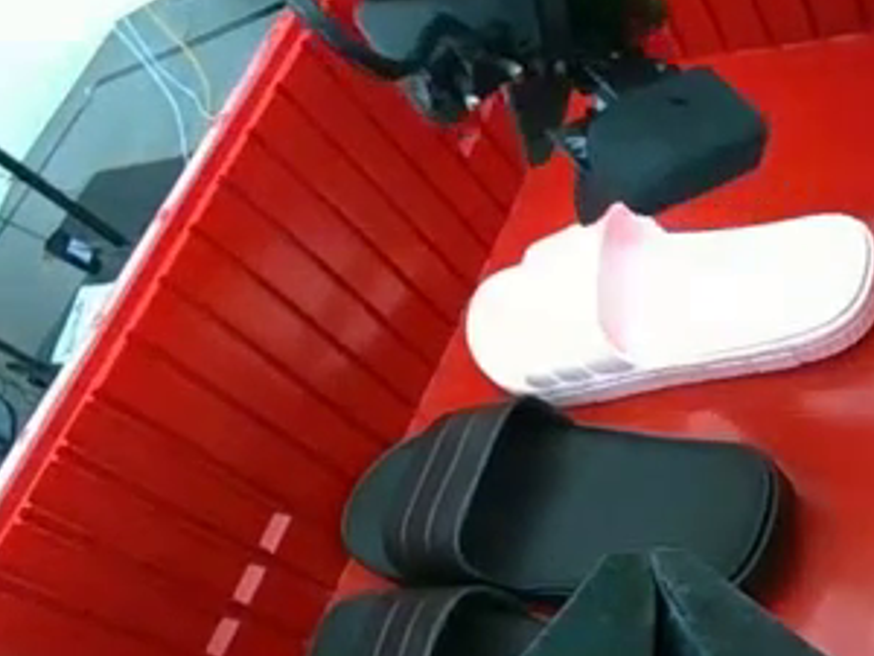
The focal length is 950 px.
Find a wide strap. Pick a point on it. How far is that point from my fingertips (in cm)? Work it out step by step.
Where the fingertips would meet: pixel (645, 599), depth ≈ 11.0 cm
Wide strap: pixel (423, 526), depth ≈ 47.9 cm
Ahead = object depth - fingertip depth = 47.9 - 11.0 = 36.9 cm
Right of the fingertips ≈ -7.8 cm
Down from the fingertips ≈ 2.7 cm
Distance = √(ahead² + right² + down²) = √(36.9² + (-7.8)² + 2.7²) = 37.8 cm
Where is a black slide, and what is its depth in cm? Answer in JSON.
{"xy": [508, 497], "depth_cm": 48.1}
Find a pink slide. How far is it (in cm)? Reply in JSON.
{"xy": [639, 307], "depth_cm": 51.8}
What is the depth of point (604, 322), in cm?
50.2
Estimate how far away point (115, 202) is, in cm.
351.9
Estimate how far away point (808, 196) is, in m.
0.548
